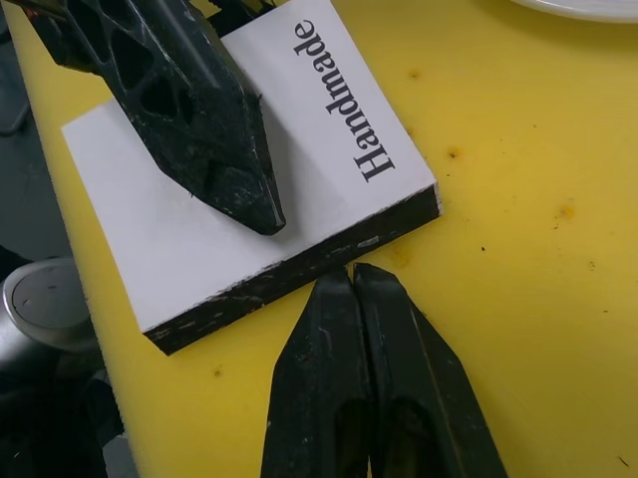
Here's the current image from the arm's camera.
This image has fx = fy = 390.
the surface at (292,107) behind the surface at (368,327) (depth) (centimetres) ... 3
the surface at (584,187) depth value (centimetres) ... 10
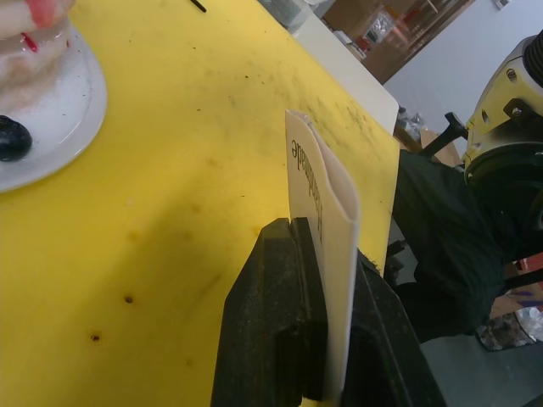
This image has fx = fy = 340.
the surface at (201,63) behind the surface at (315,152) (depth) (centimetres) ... 14
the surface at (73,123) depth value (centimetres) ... 12
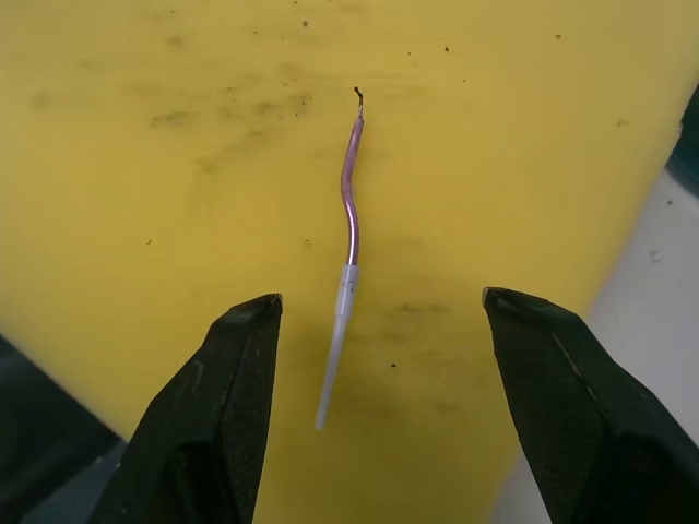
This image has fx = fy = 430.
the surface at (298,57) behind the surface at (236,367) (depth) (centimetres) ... 8
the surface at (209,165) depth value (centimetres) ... 13
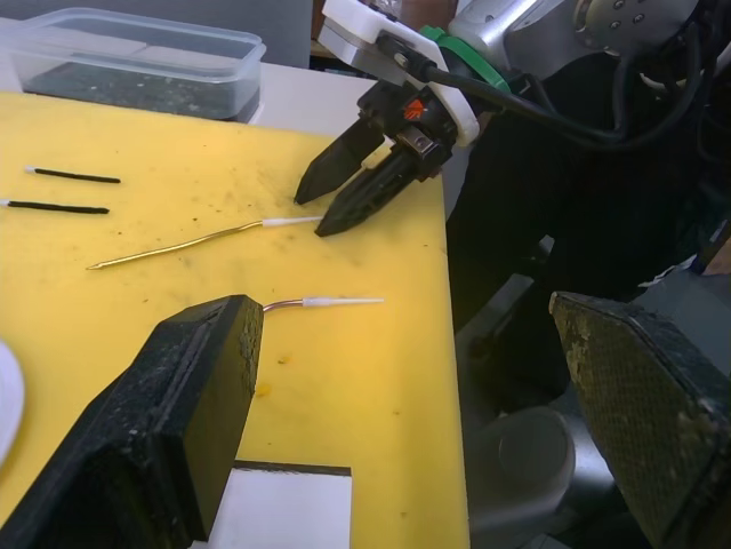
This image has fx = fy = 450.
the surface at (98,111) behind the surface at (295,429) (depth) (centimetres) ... 20
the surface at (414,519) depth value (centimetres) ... 16
